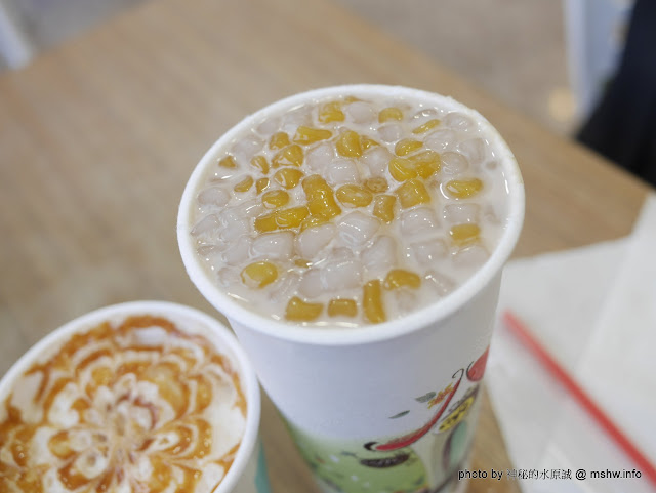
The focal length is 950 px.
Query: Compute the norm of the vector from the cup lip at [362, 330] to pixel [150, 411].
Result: 4.4 inches
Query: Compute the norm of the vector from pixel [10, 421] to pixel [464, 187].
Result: 7.0 inches
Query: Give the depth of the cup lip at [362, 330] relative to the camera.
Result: 10.0 inches
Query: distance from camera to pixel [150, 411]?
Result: 13.1 inches
